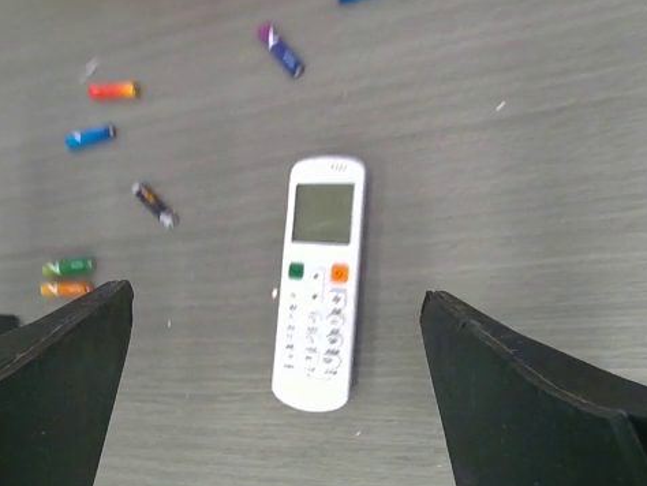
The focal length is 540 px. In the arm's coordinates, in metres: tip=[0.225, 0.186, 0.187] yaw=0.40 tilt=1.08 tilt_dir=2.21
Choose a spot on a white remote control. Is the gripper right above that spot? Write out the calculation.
White remote control: at (311, 380)
Going straight down, the gripper lands at: (402, 313)
Error right in the picture ≈ -0.047 m
Error up in the picture ≈ -0.037 m
Picture right, in the arm's axes = (cos(yaw), sin(yaw)) = (cos(0.40), sin(0.40)) = (0.921, 0.389)
Picture up, in the arm's axes = (-sin(yaw), cos(yaw)) = (-0.389, 0.921)
Move = error right × picture right + error up × picture up = -0.047 × (0.921, 0.389) + (-0.037) × (-0.389, 0.921) = (-0.029, -0.052) m
New position = tip + move = (0.225, 0.186) + (-0.029, -0.052) = (0.196, 0.134) m
Distance to move = √((-0.029)² + (-0.052)²) = 0.060 m
Lined up (within 0.02 m)? 0.060 ≥ 0.02, so no
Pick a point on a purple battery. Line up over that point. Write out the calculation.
Purple battery: at (269, 36)
Going straight down, the gripper lands at: (402, 313)
Error right in the picture ≈ -0.079 m
Error up in the picture ≈ 0.181 m
Picture right, in the arm's axes = (cos(yaw), sin(yaw)) = (cos(0.40), sin(0.40)) = (0.921, 0.389)
Picture up, in the arm's axes = (-sin(yaw), cos(yaw)) = (-0.389, 0.921)
Move = error right × picture right + error up × picture up = -0.079 × (0.921, 0.389) + 0.181 × (-0.389, 0.921) = (-0.143, 0.136) m
New position = tip + move = (0.225, 0.186) + (-0.143, 0.136) = (0.082, 0.322) m
Distance to move = √((-0.143)² + 0.136²) = 0.197 m
Lined up before moving (within 0.02 m)? 0.197 ≥ 0.02, so no
